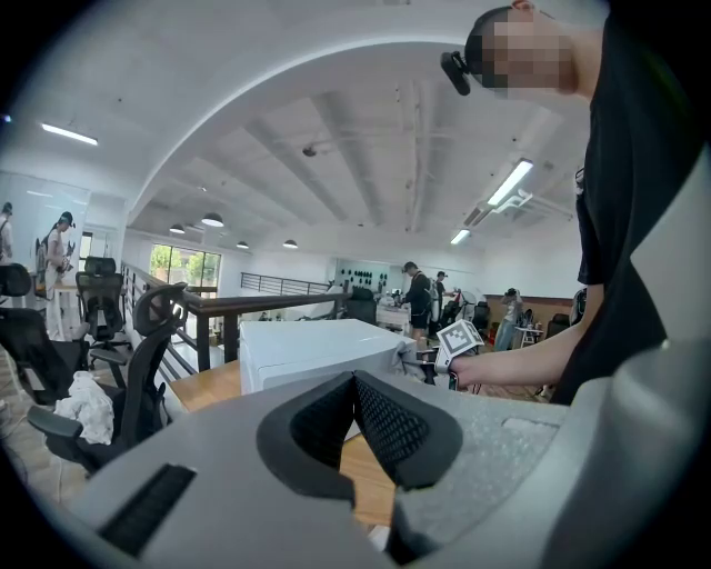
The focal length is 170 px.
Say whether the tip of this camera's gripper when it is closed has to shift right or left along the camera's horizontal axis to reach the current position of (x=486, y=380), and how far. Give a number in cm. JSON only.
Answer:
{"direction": "right", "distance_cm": 25.9}

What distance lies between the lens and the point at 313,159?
304.1 centimetres

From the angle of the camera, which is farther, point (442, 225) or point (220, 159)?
point (442, 225)

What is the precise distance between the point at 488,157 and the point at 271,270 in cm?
673.6

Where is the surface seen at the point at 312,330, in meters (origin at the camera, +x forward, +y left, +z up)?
(0.502, 0.128, -0.141)

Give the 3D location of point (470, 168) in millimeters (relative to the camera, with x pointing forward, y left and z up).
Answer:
(2372, -2157, 2170)

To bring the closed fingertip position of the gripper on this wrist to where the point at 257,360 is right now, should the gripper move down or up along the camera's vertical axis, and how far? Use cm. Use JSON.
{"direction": "down", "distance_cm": 7.8}

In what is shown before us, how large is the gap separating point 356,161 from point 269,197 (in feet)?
9.09

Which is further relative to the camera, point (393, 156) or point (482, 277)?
point (482, 277)

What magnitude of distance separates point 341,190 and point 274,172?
5.782ft

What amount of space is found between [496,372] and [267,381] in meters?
0.41

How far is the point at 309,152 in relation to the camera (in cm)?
194.9

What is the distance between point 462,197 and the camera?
3265mm

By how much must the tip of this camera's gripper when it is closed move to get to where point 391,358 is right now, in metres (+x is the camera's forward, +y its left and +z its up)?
(0.317, -0.093, -0.145)

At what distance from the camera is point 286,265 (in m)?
5.80

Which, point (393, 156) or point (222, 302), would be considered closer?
point (222, 302)

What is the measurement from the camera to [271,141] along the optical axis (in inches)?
99.30

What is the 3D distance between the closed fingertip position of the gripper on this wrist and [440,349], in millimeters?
305

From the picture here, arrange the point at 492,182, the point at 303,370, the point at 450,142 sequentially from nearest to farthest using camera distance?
the point at 303,370
the point at 450,142
the point at 492,182

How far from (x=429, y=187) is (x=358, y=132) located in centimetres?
196.2

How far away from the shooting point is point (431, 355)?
356 mm

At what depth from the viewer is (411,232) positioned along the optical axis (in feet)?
18.12

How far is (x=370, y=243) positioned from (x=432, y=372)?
18.221ft

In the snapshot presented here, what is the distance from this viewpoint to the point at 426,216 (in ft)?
15.09

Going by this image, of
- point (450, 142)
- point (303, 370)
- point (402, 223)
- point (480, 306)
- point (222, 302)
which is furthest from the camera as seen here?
point (402, 223)

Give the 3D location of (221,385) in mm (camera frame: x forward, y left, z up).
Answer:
(454, 471, -357)

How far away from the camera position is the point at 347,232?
18.994 feet
